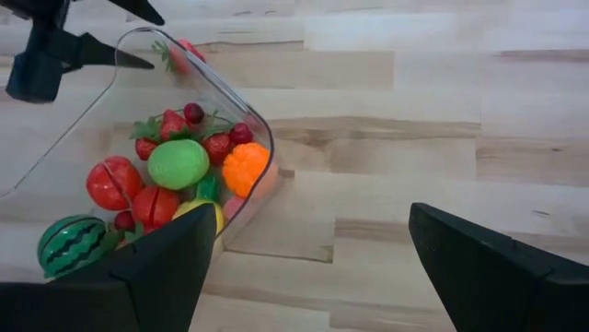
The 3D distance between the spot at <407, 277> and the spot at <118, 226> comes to 287 mm.
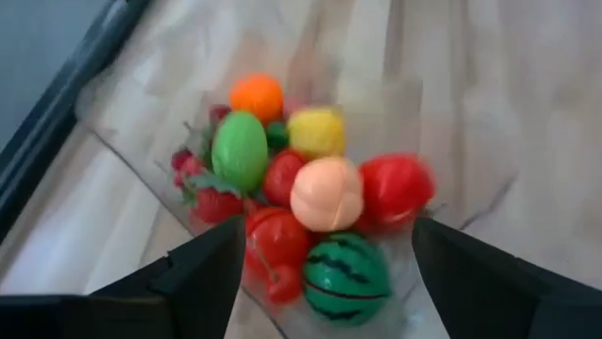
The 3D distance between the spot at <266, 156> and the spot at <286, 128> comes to 36 mm.
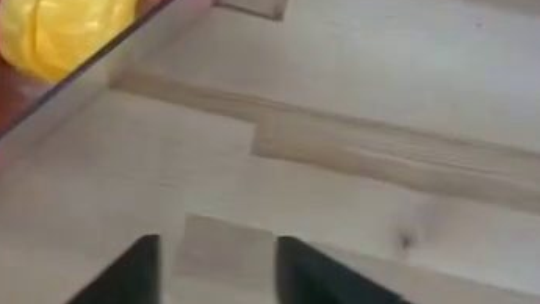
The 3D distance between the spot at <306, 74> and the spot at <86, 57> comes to 93 mm.
